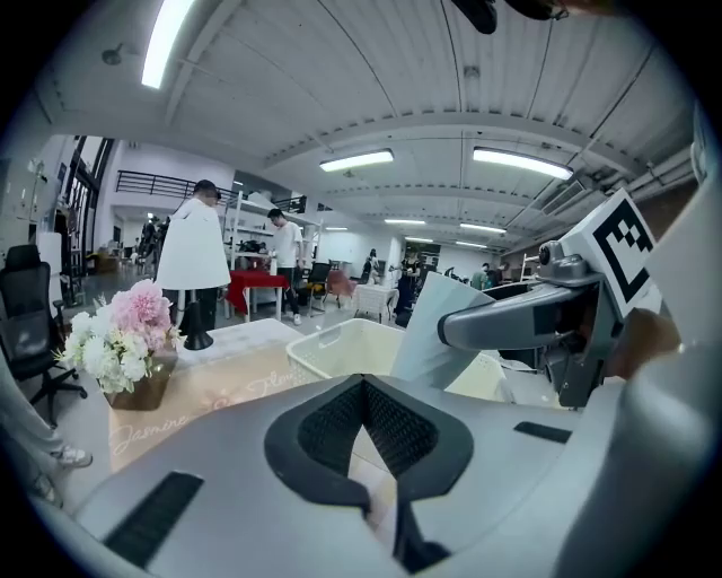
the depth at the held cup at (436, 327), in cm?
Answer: 12.5
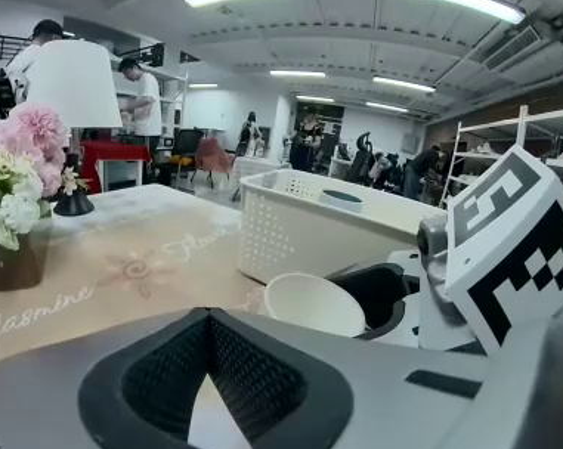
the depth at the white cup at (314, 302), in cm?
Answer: 20.1
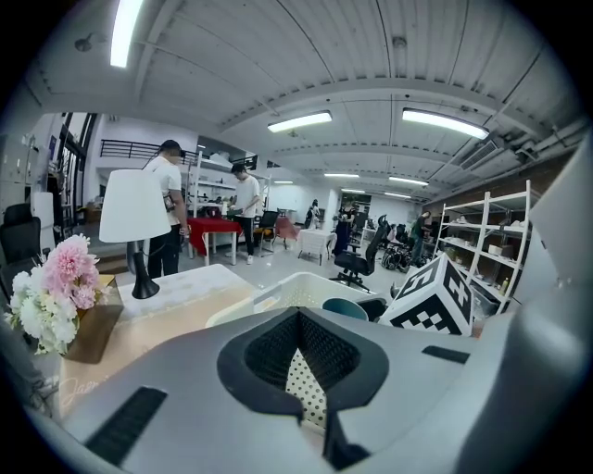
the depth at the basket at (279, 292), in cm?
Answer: 26.7
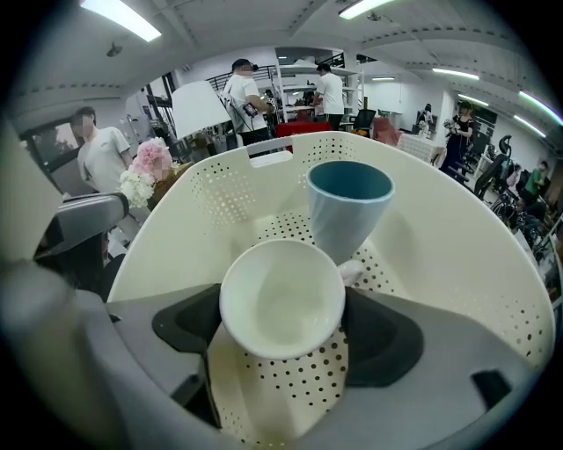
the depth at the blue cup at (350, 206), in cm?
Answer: 8.7
